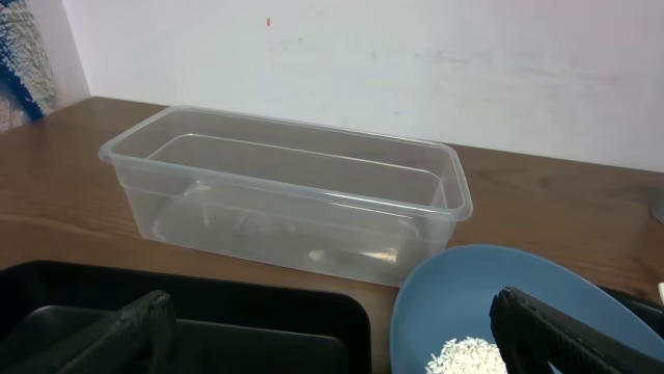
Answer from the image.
Query: Estimate the extra distance from the camera to the spot at column 213, row 79 compared with the bowl at column 457, row 296. (in metres) Return JSON.
Result: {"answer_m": 0.340}
Query: Compute the depth of the rice at column 468, row 356 in camera coordinates. (in metres) Return JSON.
Result: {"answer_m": 0.238}
Query: Is the spot at column 556, row 177 out past 0.9m from the camera? Return JSON.
Result: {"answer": false}
Query: How far is the spot at column 591, row 270 from where the picture was taken, in metres? Return JSON.
Result: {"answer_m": 0.360}
Query: I want to know how far the spot at column 413, row 339 is from the camera. (in metres) Return JSON.
Result: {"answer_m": 0.235}
Query: Who is nearer to the camera, the spot at column 242, row 174 or the spot at column 49, row 42? Return JSON.
Result: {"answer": "spot at column 242, row 174"}
Query: Does the spot at column 176, row 262 lie beyond 0.7m of the camera? Return JSON.
Result: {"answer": false}
Query: Between the spot at column 49, row 42 and the rice at column 468, row 356, what's the distance, in metres? Return JSON.
Result: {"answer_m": 0.764}
